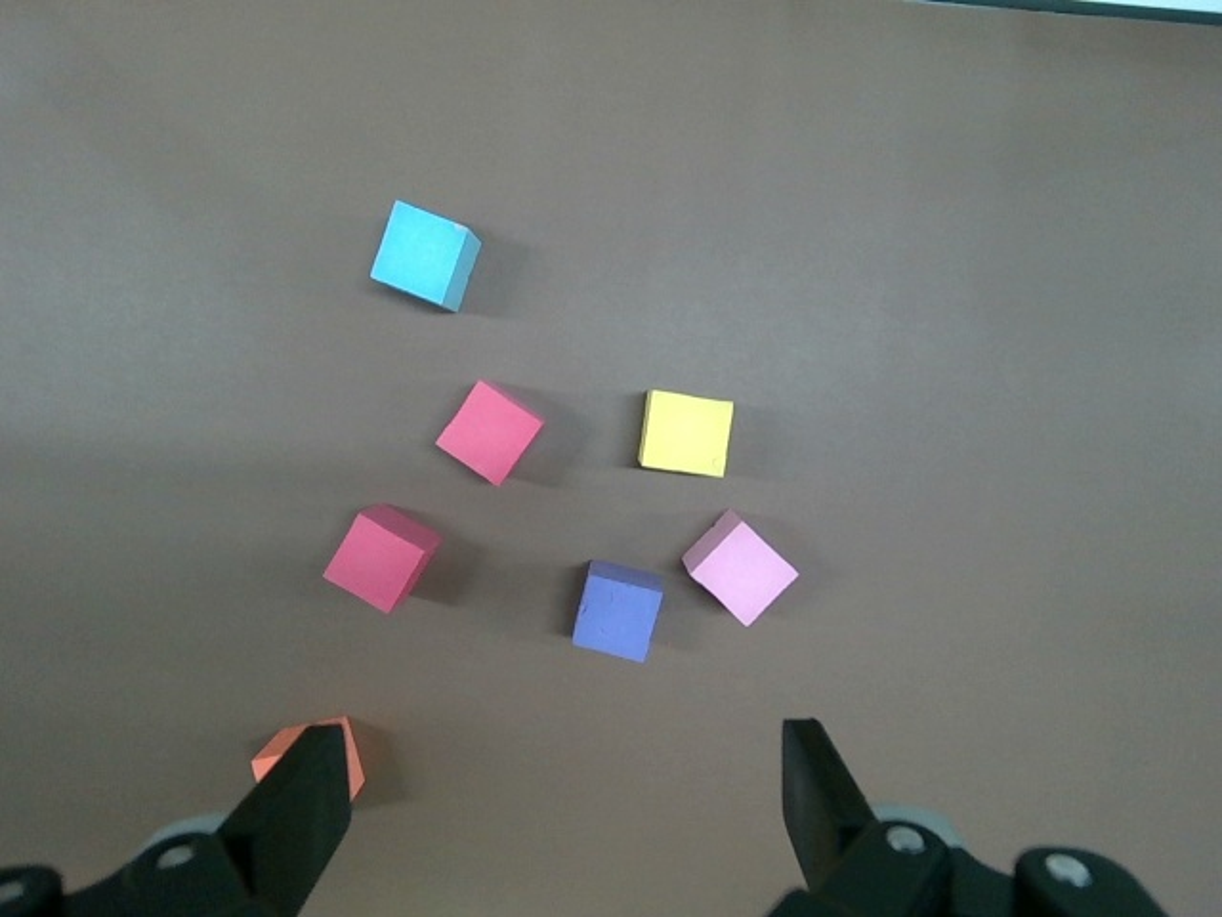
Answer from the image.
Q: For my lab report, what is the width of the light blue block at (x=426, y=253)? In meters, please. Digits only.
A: 0.069
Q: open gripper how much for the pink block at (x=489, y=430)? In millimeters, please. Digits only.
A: 56
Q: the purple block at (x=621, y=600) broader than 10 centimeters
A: No.
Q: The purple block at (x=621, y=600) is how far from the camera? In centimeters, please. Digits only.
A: 57.4
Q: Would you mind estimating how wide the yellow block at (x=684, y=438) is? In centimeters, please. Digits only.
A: 6.4
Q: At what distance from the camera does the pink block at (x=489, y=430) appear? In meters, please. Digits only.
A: 0.562
